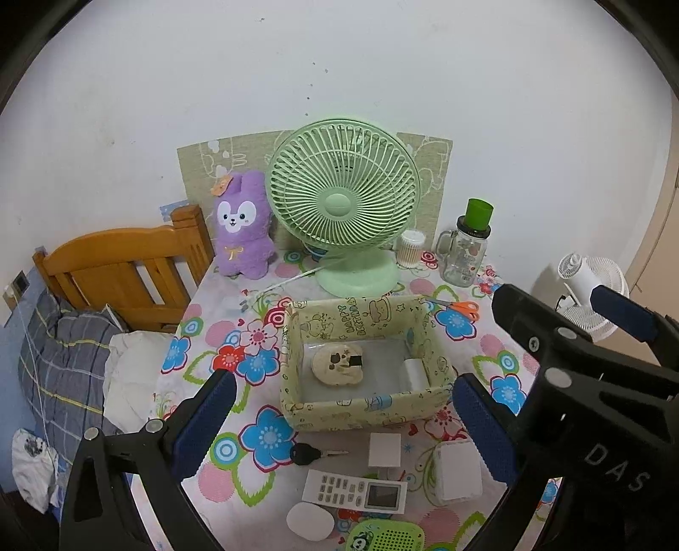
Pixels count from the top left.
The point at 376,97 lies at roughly 0.40 m from the camera.
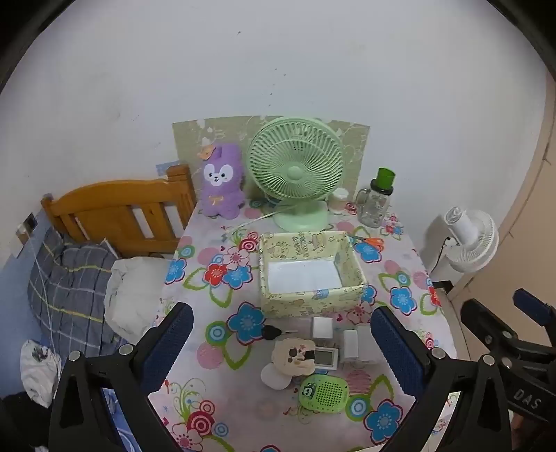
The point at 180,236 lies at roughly 0.84 m from the camera.
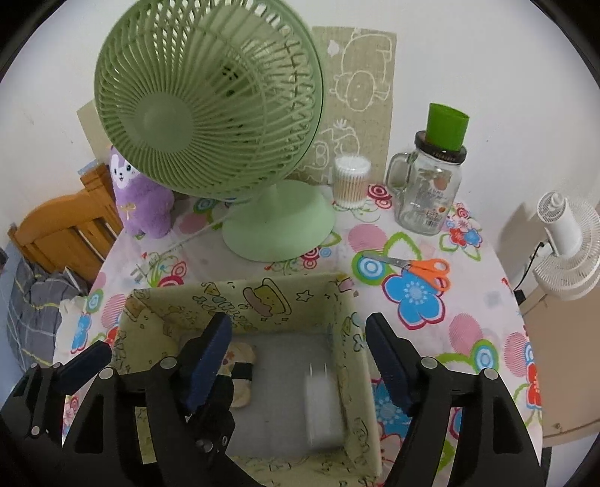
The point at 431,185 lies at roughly 0.25 m from the camera.
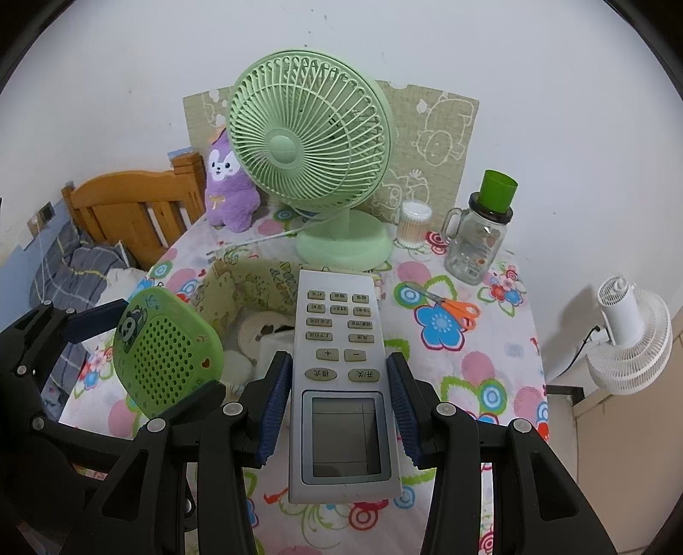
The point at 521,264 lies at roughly 0.52 m from the camera.
